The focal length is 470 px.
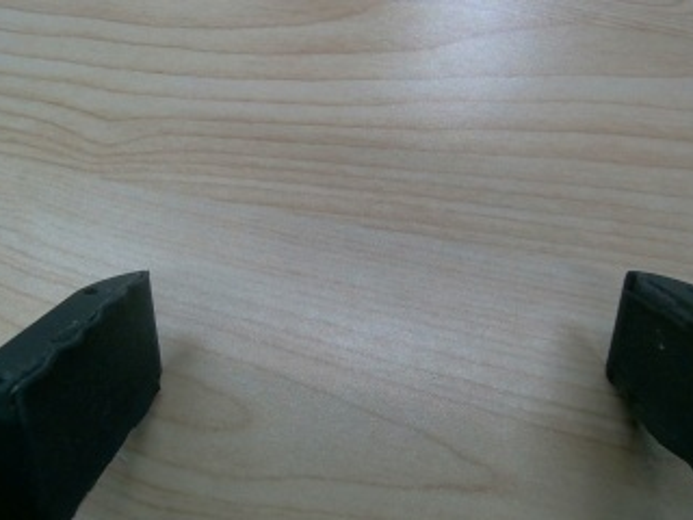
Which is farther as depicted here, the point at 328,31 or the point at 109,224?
the point at 328,31

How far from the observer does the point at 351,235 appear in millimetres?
112

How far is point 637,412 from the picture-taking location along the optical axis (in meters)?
0.087

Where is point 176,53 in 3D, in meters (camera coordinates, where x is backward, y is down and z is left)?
(-0.139, -0.062, 0.051)

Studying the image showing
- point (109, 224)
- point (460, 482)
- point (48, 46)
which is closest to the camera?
point (460, 482)

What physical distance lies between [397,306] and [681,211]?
2.99 inches

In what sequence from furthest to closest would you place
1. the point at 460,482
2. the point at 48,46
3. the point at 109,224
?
the point at 48,46, the point at 109,224, the point at 460,482

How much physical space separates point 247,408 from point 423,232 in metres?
0.056

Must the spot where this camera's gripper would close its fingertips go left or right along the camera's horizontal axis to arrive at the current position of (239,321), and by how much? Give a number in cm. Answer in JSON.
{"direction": "left", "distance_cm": 3.2}

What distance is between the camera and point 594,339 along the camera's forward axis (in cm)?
10.2

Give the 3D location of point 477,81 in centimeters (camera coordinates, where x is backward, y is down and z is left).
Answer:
(-13.5, -5.1, -3.8)

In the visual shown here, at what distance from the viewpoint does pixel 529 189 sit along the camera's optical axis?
119 millimetres

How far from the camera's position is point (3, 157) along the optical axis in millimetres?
122

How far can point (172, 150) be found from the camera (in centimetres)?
12.3

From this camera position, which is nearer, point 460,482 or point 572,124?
point 460,482

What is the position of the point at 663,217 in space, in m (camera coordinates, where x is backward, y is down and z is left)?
(-0.115, -0.010, -0.078)

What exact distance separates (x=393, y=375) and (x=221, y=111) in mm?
84

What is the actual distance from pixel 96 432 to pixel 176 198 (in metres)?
0.063

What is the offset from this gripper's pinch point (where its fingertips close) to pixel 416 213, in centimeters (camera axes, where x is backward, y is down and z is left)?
(-0.3, -1.8, -0.9)

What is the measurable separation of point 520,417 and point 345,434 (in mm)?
35

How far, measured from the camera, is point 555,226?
114 millimetres

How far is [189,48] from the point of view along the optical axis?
0.461 feet

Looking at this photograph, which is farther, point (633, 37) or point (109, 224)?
point (633, 37)

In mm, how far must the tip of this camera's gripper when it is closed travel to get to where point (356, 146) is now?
39

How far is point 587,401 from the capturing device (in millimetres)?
96

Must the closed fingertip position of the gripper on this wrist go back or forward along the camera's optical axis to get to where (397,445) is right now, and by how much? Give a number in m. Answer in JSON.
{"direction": "back", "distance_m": 0.021}
